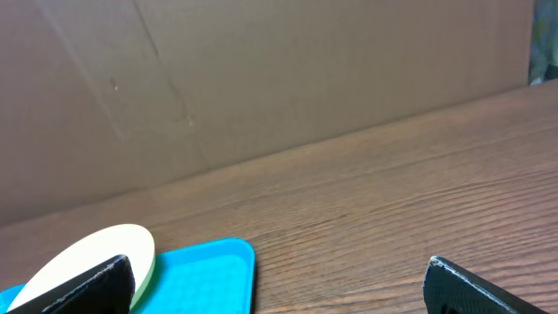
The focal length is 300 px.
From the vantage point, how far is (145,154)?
63.7 cm

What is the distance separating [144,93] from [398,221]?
0.49 meters

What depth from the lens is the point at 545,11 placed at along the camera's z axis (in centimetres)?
53.1

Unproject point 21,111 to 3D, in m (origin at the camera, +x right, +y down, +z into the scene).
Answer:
(-0.507, -0.090, 0.589)

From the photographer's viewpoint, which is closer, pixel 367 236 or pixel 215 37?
pixel 367 236

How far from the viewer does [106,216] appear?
1.959 feet

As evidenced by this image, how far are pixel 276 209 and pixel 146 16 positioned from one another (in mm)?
394

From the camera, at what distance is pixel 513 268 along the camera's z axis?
0.868 feet

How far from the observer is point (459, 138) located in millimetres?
482

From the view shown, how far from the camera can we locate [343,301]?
0.931ft

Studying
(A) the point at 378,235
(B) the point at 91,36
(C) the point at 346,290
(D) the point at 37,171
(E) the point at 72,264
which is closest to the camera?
(C) the point at 346,290

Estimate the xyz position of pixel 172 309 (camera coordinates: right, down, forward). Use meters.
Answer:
(-0.118, 0.169, 0.332)

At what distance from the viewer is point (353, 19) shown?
0.52 meters

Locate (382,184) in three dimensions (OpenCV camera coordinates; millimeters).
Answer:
(147, 39, 431)

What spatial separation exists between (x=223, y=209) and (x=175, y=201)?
0.13 metres

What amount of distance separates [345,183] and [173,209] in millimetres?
306

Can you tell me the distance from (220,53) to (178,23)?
85mm

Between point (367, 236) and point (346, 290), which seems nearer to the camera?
point (346, 290)

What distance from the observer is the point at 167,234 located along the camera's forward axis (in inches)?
18.72

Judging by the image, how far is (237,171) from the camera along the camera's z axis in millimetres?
609

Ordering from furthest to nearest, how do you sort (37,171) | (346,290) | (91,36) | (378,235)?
(37,171) → (91,36) → (378,235) → (346,290)

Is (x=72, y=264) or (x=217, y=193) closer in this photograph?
(x=72, y=264)

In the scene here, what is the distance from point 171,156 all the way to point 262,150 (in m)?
0.19
